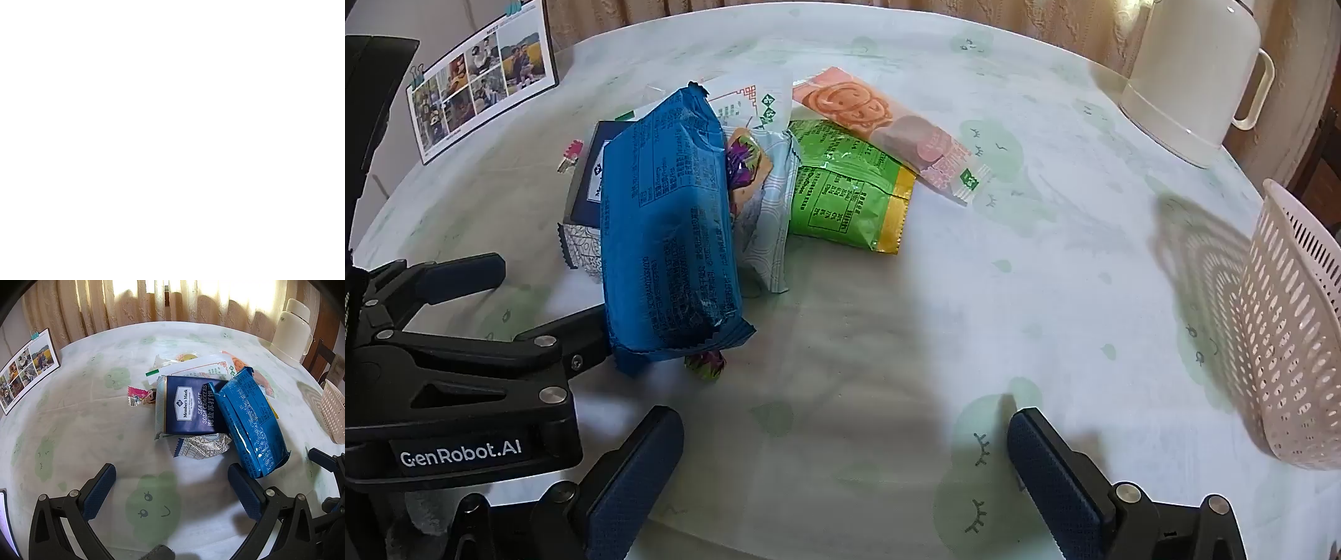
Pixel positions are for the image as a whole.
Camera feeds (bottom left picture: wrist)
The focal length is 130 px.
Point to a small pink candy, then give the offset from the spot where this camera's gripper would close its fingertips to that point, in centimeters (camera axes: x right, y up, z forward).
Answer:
(138, 396), offset (-3.3, 6.4, -0.3)

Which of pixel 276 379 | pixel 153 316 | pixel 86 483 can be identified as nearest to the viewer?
pixel 86 483

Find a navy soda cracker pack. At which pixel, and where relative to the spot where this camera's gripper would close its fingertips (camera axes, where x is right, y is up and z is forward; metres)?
[187,407], offset (0.014, 0.051, -0.015)

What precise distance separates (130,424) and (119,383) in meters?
0.08

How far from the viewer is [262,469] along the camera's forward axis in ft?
0.28

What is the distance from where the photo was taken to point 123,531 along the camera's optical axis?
8.0 centimetres

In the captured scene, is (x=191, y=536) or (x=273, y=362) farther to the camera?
(x=273, y=362)

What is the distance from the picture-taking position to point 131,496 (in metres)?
0.10

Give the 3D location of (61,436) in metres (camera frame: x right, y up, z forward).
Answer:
(-0.145, -0.013, 0.130)

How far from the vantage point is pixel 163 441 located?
0.420 feet

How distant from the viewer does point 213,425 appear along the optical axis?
0.379 ft

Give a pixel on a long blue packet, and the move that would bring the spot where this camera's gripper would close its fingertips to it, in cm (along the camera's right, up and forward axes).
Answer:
[250,422], offset (5.9, 3.8, -4.3)

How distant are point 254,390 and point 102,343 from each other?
15.66 inches

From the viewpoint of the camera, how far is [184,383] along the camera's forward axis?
0.11 meters

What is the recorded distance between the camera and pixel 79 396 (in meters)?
0.17

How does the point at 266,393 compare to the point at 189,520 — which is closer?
the point at 189,520

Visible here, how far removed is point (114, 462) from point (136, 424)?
4.7cm

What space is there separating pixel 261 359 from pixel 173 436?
0.31 m

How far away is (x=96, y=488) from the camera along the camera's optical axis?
74 mm

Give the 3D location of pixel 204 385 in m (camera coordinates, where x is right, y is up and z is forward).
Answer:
(0.030, 0.037, 0.114)
